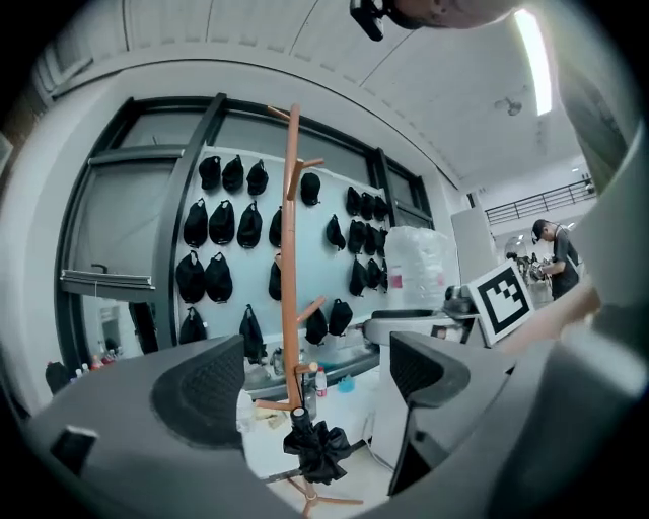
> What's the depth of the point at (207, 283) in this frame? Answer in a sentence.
The point at (207, 283) sits about 25.6 in away.
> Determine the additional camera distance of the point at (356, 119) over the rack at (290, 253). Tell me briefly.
Close to 31.1 in.
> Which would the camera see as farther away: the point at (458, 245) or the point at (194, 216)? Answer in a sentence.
The point at (458, 245) is the farther one.
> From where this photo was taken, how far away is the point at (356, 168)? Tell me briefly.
Estimated at 57.1 in.
